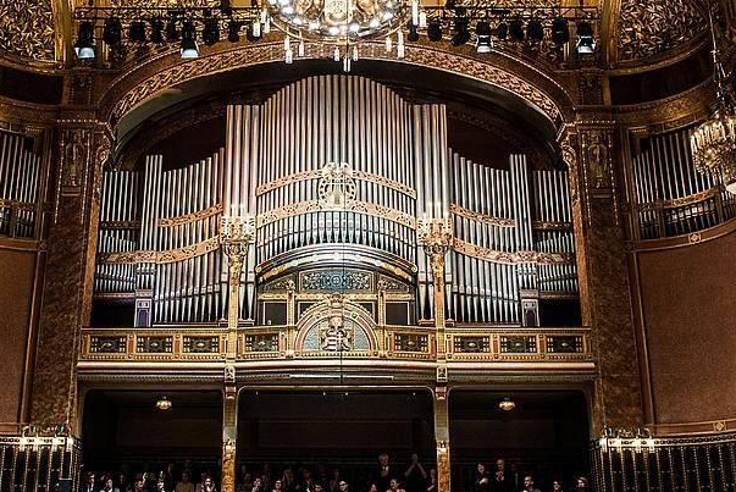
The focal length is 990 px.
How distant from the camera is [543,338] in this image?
1456 centimetres

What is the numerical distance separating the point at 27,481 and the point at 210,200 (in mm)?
5054

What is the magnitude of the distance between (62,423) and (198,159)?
16.9ft

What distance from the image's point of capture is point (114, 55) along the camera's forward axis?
15.6 metres

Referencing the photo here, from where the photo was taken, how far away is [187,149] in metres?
16.8

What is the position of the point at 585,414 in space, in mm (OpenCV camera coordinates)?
(3453, 2675, 16140)

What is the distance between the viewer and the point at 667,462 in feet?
45.2

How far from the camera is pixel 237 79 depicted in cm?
1702

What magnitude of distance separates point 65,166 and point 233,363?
13.2 feet

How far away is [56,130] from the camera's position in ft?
49.6

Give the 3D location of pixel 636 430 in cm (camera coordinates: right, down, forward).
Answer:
(368, 252, 1394)

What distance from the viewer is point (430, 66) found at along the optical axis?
53.1 feet

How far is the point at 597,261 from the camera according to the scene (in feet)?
48.4

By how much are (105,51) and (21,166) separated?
229cm

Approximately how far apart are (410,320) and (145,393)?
4.13 metres

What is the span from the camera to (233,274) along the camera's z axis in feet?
48.5

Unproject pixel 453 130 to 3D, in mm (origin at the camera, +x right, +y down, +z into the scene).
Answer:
(1470, -2015, 17143)

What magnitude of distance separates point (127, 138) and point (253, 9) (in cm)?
339
